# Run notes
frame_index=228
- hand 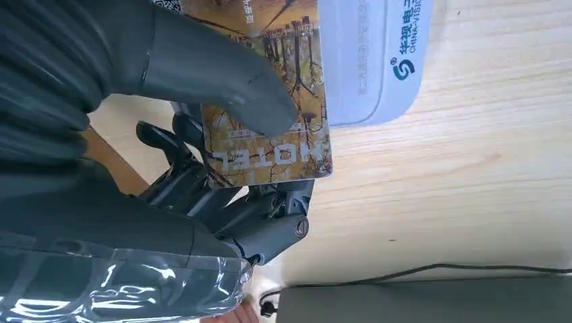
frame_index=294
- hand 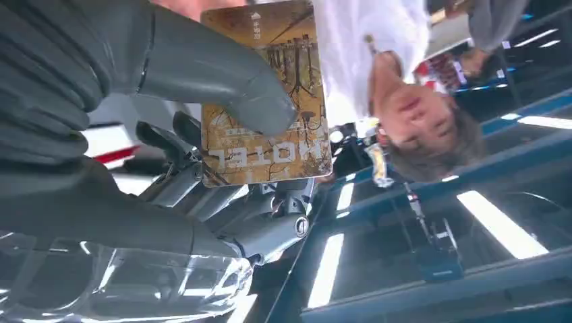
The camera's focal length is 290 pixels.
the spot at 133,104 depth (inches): 54.2
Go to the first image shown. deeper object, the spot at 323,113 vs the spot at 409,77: spot at 409,77
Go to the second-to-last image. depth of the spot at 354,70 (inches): 5.8
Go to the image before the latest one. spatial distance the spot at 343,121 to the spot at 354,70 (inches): 1.1
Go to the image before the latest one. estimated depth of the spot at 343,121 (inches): 6.4
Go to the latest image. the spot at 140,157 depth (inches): 52.1
